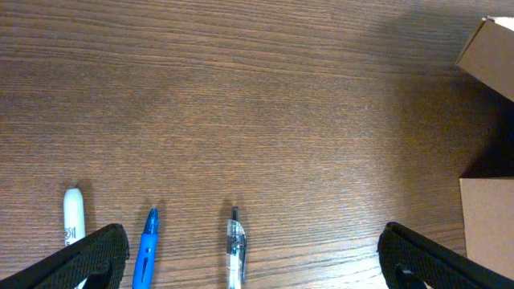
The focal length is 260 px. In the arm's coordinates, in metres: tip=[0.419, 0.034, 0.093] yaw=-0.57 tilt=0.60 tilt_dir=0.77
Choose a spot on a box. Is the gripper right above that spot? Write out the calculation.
Box: at (486, 57)
Spot straight below the gripper: (235, 206)
Offset right in the image ≈ 0.196 m
Offset up in the image ≈ 0.119 m
Image right, in the arm's axes = (cos(yaw), sin(yaw)) = (cos(-0.57), sin(-0.57)) = (0.842, -0.540)
Image up, in the arm's axes = (-sin(yaw), cos(yaw)) = (0.540, 0.842)
Move = offset right · image right + offset up · image up = 0.196 · (0.842, -0.540) + 0.119 · (0.540, 0.842) = (0.229, -0.006) m
Goal = tip + move = (0.419, 0.034) + (0.229, -0.006) = (0.648, 0.028) m
Length of the move = √(0.229² + (-0.006)²) = 0.229 m
Lined up (within 0.02 m)? 0.229 ≥ 0.02, so no
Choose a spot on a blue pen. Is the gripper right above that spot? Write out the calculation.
Blue pen: at (143, 270)
Spot straight below the gripper: (235, 206)
Offset right in the image ≈ -0.061 m
Offset up in the image ≈ -0.040 m
Image right, in the arm's axes = (cos(yaw), sin(yaw)) = (cos(-0.57), sin(-0.57)) = (0.842, -0.540)
Image up, in the arm's axes = (-sin(yaw), cos(yaw)) = (0.540, 0.842)
Move = offset right · image right + offset up · image up = -0.061 · (0.842, -0.540) + (-0.040) · (0.540, 0.842) = (-0.073, -0.001) m
Goal = tip + move = (0.419, 0.034) + (-0.073, -0.001) = (0.346, 0.033) m
Length of the move = √((-0.073)² + (-0.001)²) = 0.073 m
Lined up (within 0.02 m)? 0.073 ≥ 0.02, so no
